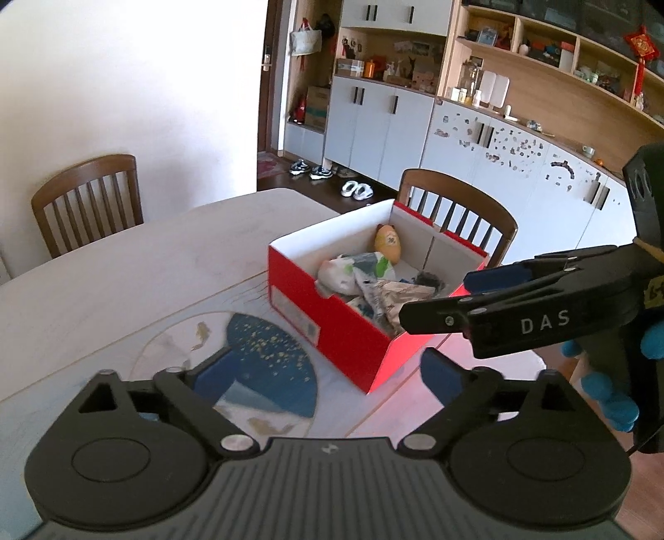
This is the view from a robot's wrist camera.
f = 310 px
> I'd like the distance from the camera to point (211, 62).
approximately 98.7 cm
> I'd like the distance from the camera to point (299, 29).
approximately 234.6 cm
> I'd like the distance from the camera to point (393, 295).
approximately 42.9 cm
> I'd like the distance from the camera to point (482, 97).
approximately 174.2 cm
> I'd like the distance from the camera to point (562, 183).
approximately 139.7 cm
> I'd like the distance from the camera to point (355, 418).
approximately 34.4 cm
